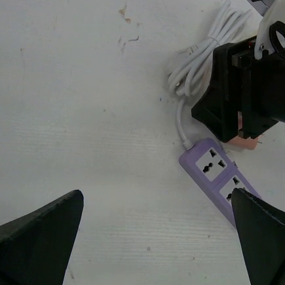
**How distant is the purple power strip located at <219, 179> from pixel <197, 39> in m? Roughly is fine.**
0.21 m.

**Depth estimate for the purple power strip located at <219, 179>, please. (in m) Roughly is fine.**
0.32 m.

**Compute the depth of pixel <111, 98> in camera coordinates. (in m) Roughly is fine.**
0.35 m.

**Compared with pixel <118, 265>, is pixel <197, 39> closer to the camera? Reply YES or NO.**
NO.

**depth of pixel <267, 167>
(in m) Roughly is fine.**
0.37 m.

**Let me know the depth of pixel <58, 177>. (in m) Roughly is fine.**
0.33 m.

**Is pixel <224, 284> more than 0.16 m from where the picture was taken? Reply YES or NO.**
YES.

